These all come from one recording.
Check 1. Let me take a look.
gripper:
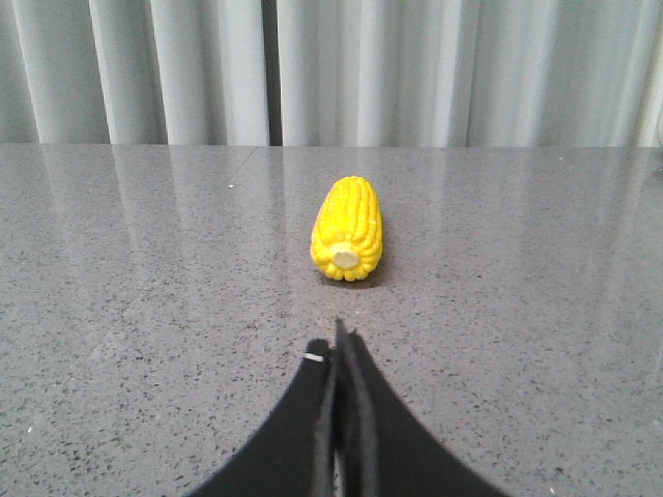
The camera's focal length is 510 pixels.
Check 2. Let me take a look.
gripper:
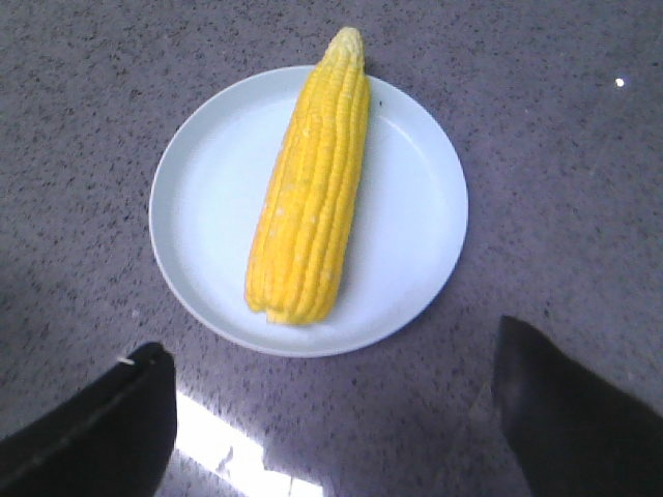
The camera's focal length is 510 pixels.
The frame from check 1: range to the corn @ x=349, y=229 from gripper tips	23.3 cm
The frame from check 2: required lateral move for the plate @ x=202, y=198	left
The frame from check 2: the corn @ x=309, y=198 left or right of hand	left
